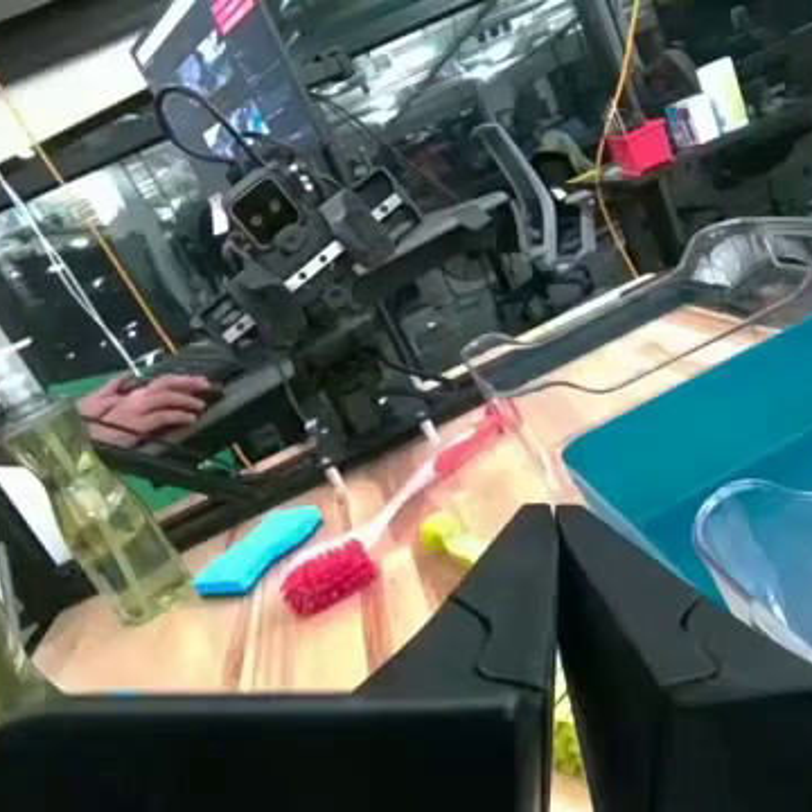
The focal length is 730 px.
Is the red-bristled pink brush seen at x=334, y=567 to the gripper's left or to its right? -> Left
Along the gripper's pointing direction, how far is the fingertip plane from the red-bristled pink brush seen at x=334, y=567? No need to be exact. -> Approx. 351 millimeters
